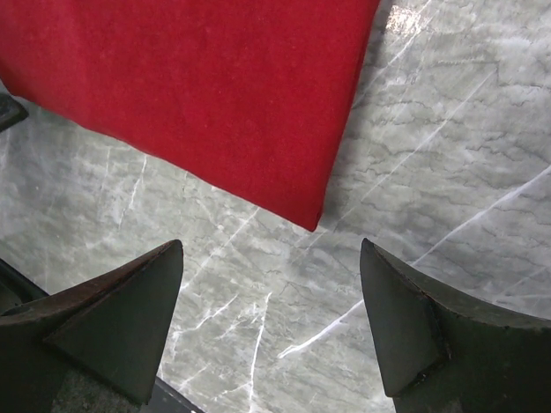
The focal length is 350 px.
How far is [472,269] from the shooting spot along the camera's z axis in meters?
0.155

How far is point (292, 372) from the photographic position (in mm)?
227

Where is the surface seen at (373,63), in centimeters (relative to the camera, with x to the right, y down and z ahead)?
(4.2, -6.2, 14.8)

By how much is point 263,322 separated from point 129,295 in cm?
14.0

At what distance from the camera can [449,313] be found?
71 mm

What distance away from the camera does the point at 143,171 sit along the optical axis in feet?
0.761

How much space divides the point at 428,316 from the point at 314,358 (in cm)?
15.5

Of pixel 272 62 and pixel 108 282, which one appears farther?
pixel 272 62

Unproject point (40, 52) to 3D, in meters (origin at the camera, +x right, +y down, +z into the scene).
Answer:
(-0.139, -0.091, 0.206)

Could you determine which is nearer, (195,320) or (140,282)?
(140,282)

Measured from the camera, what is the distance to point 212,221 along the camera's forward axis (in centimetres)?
21.8

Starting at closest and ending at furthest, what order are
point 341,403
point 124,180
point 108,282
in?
point 108,282, point 341,403, point 124,180

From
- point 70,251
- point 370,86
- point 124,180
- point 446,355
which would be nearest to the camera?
point 446,355

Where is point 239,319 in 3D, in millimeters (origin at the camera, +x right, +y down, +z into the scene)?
(-24, 76, 234)

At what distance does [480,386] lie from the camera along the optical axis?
0.060 metres

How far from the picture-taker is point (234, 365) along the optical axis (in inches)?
9.87

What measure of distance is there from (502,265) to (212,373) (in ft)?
0.705

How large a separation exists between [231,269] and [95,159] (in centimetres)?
12.9

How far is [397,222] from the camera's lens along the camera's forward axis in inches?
6.48

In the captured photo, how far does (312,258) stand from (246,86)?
9.7 centimetres

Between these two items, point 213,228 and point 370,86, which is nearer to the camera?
point 370,86

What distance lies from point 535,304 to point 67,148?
1.003ft

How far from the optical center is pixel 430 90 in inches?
5.57
